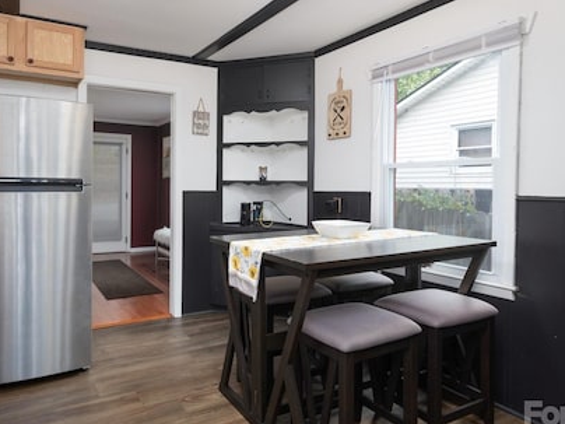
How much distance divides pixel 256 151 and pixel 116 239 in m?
3.89

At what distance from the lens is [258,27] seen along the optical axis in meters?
2.86

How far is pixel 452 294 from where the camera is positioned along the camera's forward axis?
2.27m

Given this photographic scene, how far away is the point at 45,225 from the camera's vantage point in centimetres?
221

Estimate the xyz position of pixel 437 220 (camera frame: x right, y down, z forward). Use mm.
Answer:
(963, 42, 2769)

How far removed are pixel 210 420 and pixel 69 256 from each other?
1237mm

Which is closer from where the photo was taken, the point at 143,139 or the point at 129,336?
the point at 129,336

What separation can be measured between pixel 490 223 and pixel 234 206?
2.13 m

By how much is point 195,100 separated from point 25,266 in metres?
2.05

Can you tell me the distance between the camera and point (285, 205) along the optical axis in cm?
394

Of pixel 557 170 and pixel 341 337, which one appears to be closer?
pixel 341 337

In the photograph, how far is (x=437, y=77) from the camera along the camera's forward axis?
2.71 meters

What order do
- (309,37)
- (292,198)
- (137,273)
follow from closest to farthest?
(309,37) < (292,198) < (137,273)

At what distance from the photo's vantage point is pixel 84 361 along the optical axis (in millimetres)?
2442

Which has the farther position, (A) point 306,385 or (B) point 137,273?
(B) point 137,273

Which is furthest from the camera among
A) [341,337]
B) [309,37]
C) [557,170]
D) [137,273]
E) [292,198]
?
[137,273]

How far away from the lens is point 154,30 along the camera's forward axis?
111 inches

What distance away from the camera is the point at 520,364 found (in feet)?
7.64

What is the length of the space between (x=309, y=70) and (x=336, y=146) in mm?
735

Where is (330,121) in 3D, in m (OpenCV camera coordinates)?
(0.38, -0.76, 3.37)

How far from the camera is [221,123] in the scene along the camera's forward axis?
144 inches

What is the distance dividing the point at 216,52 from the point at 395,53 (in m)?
1.45

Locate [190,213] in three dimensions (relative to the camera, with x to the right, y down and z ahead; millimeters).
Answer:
(-842, 8, 3565)
